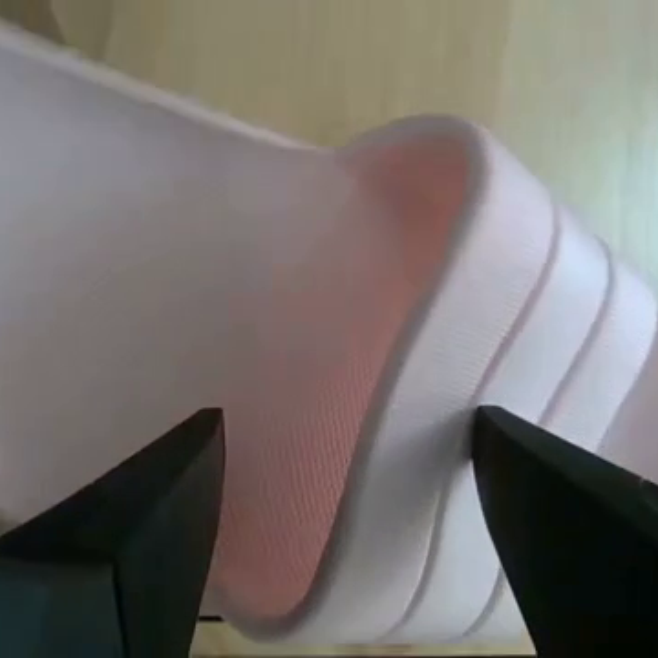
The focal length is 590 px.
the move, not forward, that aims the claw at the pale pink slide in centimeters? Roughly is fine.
left: 7cm and up: 3cm
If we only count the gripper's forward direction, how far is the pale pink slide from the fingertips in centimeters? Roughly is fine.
3cm
